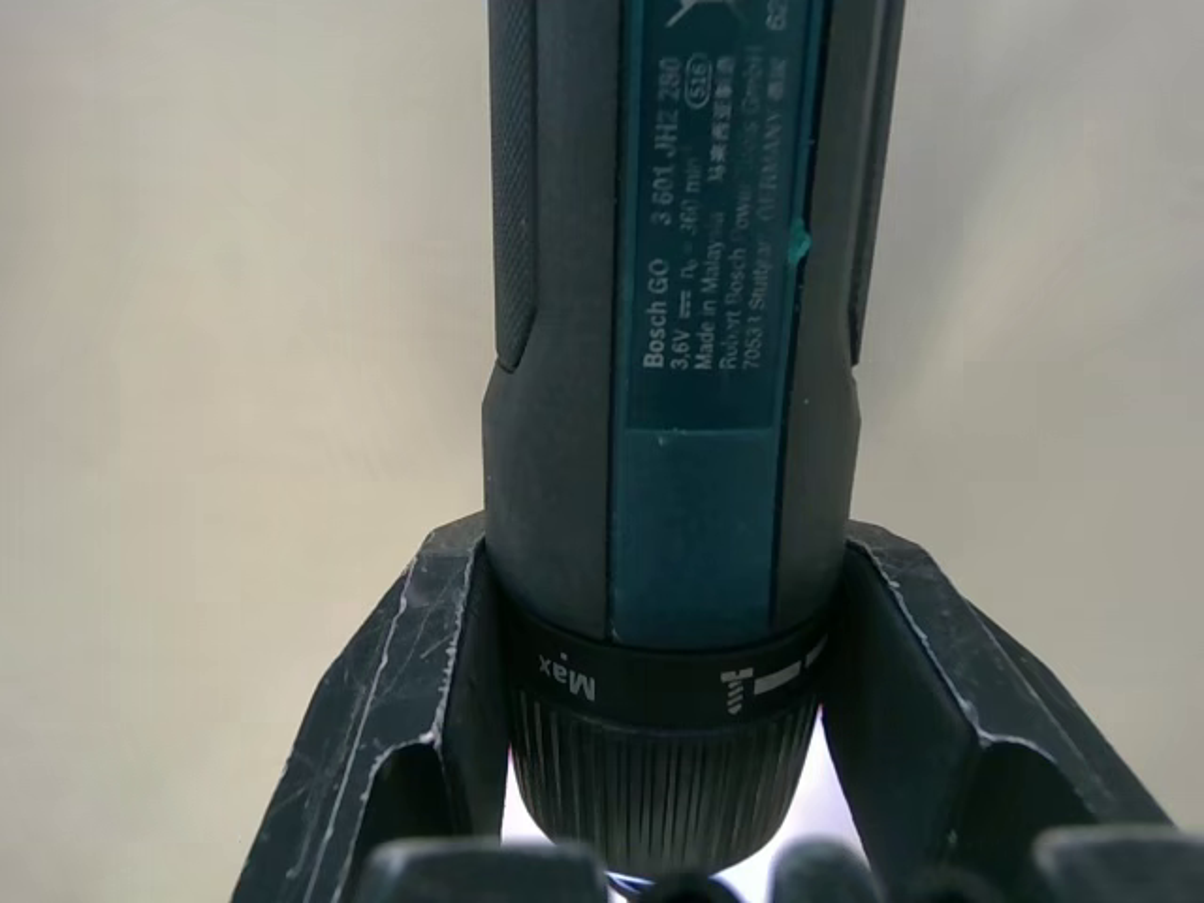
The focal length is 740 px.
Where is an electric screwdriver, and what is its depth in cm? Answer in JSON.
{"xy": [691, 145], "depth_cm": 5.7}
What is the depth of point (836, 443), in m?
0.068
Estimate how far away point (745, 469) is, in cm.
6.4
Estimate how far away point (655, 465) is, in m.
0.062
